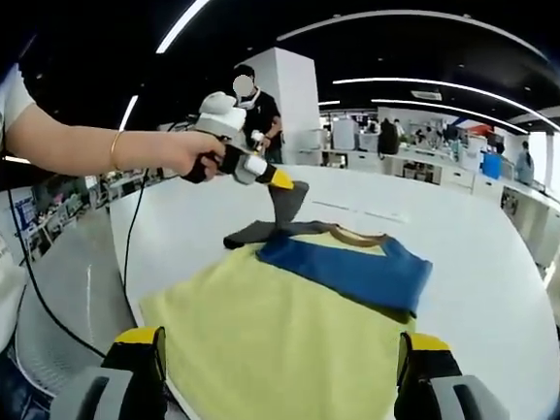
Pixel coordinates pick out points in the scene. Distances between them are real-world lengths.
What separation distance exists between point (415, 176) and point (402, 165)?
400mm

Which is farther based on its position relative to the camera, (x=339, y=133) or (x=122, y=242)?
(x=339, y=133)

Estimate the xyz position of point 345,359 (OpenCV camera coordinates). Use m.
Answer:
(0.070, 0.152, 0.164)

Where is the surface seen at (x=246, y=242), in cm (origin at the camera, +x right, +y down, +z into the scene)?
(-7.1, 6.7, 42.4)

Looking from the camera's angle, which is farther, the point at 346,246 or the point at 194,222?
the point at 194,222

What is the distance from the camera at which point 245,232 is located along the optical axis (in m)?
0.471

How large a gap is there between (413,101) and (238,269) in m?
6.365

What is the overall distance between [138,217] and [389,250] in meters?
0.895

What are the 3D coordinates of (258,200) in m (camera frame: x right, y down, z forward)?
(-0.073, -0.033, 0.702)

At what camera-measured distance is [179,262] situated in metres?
0.380

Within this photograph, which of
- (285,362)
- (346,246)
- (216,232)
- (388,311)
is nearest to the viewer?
(285,362)

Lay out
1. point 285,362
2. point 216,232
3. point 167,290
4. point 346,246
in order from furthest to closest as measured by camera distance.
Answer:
point 216,232, point 346,246, point 167,290, point 285,362

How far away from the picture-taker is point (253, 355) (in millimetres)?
183

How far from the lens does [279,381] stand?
15.1 cm

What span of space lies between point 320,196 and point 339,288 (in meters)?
0.462

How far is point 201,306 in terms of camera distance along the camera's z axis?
0.259 meters

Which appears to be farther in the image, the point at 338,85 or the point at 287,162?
the point at 338,85

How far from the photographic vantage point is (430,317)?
187 mm

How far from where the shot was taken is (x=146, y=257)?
16.30 inches

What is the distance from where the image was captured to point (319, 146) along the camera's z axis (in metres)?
2.710

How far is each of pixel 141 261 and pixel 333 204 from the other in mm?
556

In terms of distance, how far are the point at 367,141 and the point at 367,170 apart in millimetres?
358

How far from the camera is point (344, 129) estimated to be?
2358 millimetres
